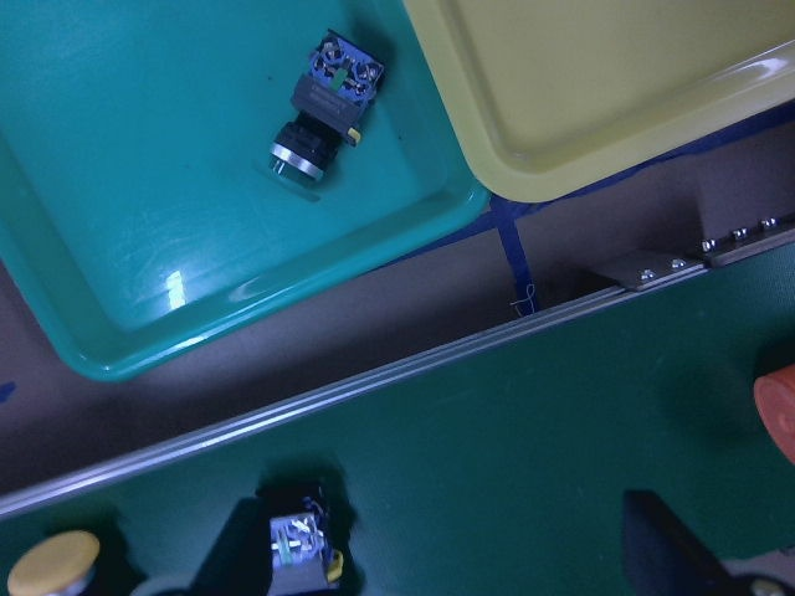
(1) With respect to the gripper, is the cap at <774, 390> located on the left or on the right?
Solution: Should be right.
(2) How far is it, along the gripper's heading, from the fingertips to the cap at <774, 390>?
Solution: Roughly 90 mm ahead of the tips.
